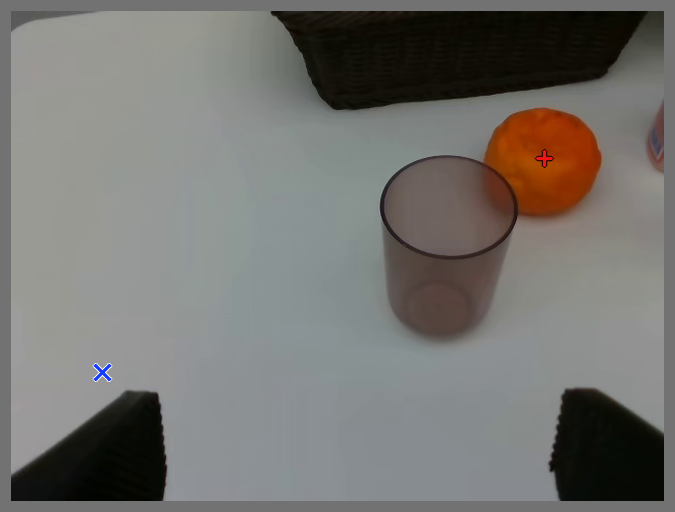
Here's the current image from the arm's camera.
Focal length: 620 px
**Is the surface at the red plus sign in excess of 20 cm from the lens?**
yes

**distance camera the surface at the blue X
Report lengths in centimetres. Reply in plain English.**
The surface at the blue X sits 39.6 cm from the camera.

